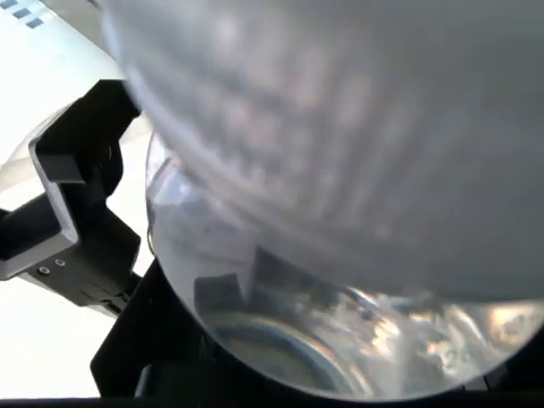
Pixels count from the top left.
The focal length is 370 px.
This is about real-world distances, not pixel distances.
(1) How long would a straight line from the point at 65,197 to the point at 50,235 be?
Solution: 6.0 cm
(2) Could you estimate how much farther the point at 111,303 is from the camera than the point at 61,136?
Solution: 11.3 cm
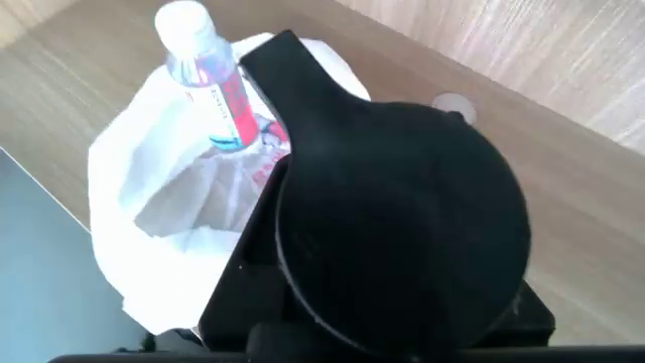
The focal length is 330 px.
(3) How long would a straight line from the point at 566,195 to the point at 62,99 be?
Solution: 68.3 cm
